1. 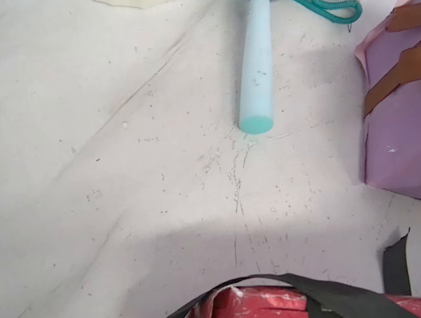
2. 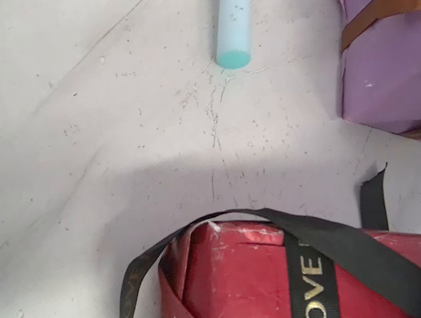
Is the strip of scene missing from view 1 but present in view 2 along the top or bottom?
bottom

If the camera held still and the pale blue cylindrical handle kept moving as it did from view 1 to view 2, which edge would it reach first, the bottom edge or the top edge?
the top edge

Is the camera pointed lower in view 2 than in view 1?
yes

